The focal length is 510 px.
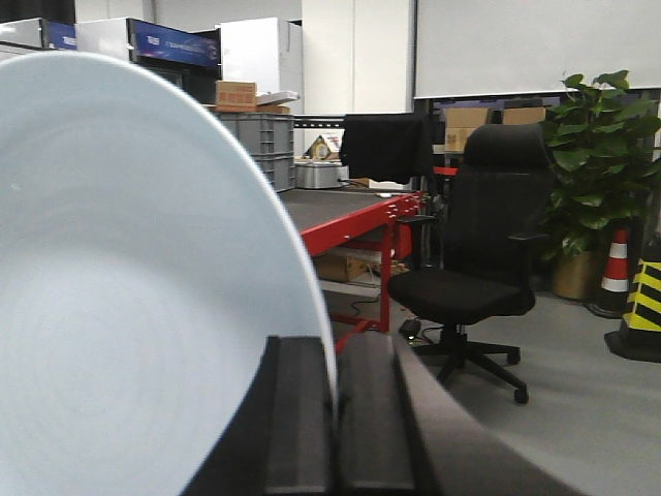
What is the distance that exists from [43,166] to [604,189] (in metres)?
2.935

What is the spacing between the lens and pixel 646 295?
2273 mm

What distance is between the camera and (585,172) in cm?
270.0

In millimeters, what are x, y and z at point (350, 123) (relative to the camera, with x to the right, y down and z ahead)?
(101, -526, 2495)

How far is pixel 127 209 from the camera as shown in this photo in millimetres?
157

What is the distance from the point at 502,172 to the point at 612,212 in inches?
36.20

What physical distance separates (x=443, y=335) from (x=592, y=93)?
5.371 ft

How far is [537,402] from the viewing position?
6.384 feet

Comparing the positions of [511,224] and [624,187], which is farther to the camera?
[624,187]

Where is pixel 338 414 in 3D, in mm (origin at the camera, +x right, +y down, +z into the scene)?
(1, 32, 89)

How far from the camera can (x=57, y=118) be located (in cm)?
15.7

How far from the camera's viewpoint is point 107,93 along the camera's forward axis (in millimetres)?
147

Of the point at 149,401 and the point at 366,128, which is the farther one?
the point at 366,128

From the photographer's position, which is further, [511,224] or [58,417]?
[511,224]

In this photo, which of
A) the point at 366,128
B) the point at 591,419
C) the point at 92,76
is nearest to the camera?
the point at 92,76

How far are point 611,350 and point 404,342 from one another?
8.606 ft

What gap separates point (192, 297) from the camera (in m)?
0.151

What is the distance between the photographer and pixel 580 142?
109.93 inches

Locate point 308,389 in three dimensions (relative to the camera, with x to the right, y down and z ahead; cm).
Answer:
(-0.4, 2.8, 9.2)

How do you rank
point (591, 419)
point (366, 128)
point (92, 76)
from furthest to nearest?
point (366, 128) > point (591, 419) > point (92, 76)

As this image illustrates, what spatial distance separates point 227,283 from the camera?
145 millimetres

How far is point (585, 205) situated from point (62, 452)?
2845mm

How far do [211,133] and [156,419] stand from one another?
0.087 meters
